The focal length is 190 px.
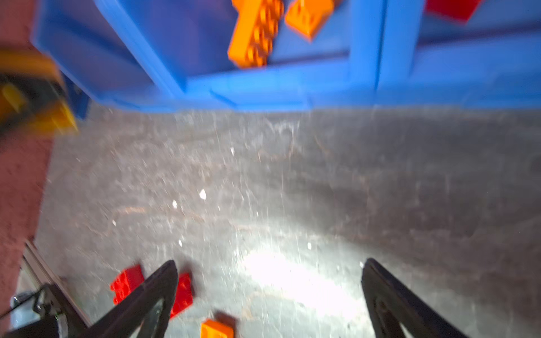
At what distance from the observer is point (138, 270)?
0.823 feet

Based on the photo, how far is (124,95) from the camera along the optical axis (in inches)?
8.21

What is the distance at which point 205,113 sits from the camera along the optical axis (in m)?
0.225

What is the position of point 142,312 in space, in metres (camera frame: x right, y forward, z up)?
(-0.046, 0.070, -0.051)

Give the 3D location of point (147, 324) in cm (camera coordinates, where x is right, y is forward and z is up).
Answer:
(-5.0, 8.0, -6.3)

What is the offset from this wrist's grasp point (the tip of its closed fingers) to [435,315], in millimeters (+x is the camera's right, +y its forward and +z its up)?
(55, -33, 5)

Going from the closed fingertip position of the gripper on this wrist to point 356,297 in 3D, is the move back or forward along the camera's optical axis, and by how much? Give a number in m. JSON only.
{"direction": "forward", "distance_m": 0.042}

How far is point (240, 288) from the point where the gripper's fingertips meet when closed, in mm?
109

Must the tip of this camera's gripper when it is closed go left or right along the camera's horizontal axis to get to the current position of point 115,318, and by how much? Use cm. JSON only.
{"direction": "left", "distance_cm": 4.8}

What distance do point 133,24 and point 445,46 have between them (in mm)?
173

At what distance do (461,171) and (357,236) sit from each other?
74 millimetres

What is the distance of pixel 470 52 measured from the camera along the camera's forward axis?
0.078 meters

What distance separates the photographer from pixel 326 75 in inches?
4.14

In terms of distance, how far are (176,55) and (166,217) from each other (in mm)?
178

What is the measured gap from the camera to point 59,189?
16.14 inches

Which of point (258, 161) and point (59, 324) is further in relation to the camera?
point (59, 324)

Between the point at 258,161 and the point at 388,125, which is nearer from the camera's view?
the point at 388,125

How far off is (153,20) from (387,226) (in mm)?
210

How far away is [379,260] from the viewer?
0.132 meters

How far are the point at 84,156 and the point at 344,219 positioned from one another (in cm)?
47.2

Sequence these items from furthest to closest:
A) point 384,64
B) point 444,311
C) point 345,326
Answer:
1. point 345,326
2. point 444,311
3. point 384,64

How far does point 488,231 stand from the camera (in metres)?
0.109

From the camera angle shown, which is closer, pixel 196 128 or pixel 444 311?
pixel 444 311

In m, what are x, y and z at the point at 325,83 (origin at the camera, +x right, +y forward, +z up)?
(0.032, 0.105, 0.042)

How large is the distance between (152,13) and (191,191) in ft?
0.519

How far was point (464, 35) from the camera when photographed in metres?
0.118

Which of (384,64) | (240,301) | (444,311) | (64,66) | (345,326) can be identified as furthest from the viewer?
(64,66)
